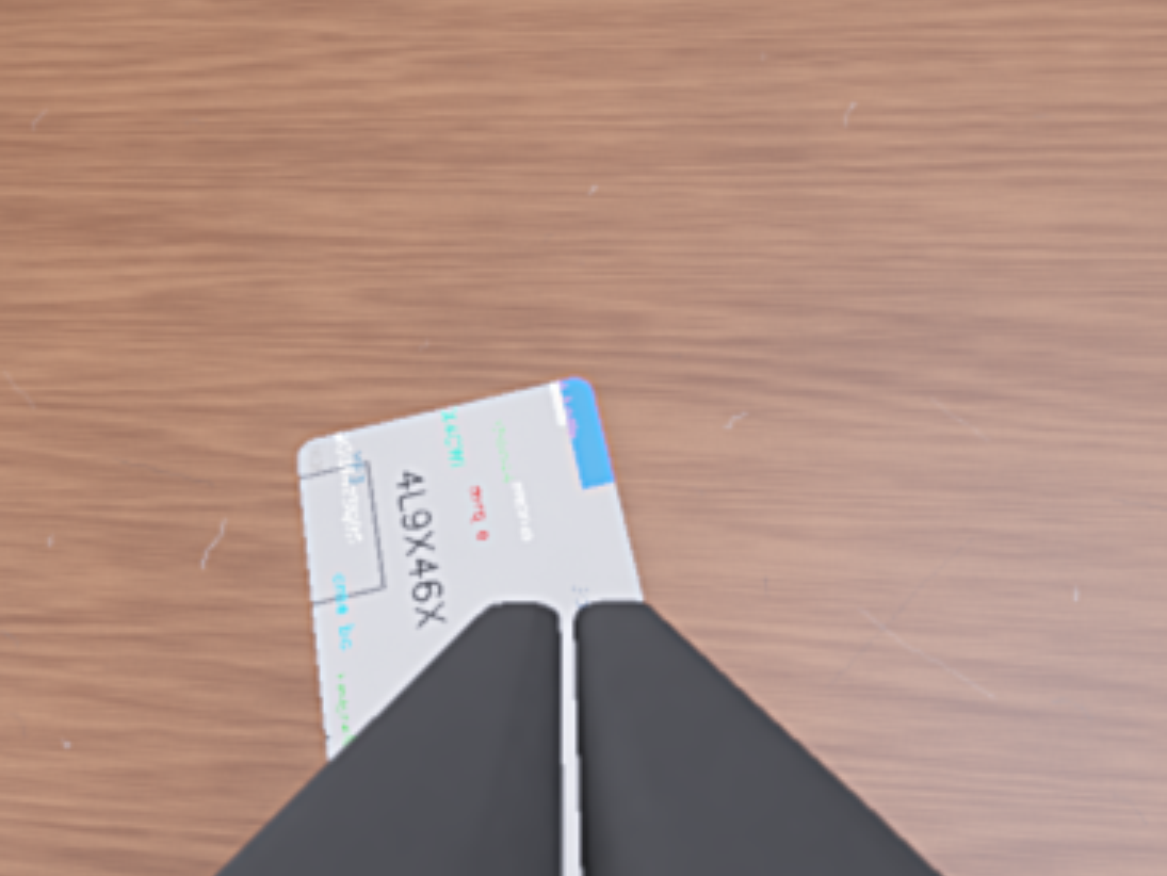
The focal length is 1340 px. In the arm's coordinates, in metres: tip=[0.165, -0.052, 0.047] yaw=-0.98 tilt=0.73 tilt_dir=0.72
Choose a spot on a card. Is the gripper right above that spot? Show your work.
Card: at (458, 545)
Spot straight below the gripper: (635, 822)
Offset right in the image ≈ -0.028 m
Offset up in the image ≈ 0.046 m
Image right, in the arm's axes = (cos(yaw), sin(yaw)) = (cos(-0.98), sin(-0.98)) = (0.557, -0.830)
Image up, in the arm's axes = (-sin(yaw), cos(yaw)) = (0.830, 0.557)
Move = offset right × image right + offset up × image up = -0.028 × (0.557, -0.830) + 0.046 × (0.830, 0.557) = (0.023, 0.049) m
New position = tip + move = (0.165, -0.052) + (0.023, 0.049) = (0.188, -0.003) m
Length of the move = √(0.023² + 0.049²) = 0.054 m
Lined up (within 0.02 m)? 0.054 ≥ 0.02, so no
